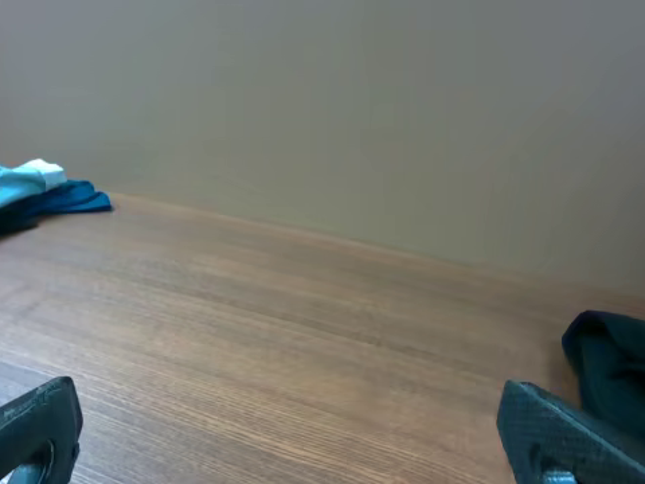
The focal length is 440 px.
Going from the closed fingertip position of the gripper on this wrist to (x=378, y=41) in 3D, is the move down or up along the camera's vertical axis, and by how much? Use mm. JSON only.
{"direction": "up", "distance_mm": 278}

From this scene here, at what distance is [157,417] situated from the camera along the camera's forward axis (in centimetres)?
31.4

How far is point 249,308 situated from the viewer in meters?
0.454

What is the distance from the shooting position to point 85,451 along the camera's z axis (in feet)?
0.924

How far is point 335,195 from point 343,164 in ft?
0.153

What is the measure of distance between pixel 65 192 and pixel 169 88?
0.728ft

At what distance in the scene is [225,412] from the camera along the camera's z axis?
0.327m

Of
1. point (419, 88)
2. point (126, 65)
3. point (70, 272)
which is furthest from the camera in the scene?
point (126, 65)

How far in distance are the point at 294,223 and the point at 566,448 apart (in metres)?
0.589

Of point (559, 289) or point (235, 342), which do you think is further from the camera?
point (559, 289)

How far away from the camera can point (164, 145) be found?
0.656m

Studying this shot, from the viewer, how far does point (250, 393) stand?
1.138ft

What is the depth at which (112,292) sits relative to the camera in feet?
1.479

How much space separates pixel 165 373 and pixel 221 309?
101mm

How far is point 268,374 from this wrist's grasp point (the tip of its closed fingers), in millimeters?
289

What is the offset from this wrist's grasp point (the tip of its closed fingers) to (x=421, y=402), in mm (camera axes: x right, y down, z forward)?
(86, 97, 266)

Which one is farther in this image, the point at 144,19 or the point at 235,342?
the point at 144,19

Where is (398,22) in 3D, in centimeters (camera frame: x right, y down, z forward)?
(8.9, -25.9, 51.6)

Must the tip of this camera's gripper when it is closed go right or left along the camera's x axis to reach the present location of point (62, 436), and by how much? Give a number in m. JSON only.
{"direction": "left", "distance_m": 0.047}

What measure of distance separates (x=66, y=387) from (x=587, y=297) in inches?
23.82

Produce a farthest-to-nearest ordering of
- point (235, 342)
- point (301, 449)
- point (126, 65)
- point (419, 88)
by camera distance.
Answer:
point (126, 65), point (419, 88), point (235, 342), point (301, 449)

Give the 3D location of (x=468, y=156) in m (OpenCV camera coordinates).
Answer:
(0.184, -0.108, 0.560)

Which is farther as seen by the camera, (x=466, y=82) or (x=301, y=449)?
(x=466, y=82)

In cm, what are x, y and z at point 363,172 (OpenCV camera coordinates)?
(5.5, -9.5, 60.0)

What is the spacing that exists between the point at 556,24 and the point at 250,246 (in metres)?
0.438

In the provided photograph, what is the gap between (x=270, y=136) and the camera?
2.001ft

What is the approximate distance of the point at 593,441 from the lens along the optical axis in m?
0.071
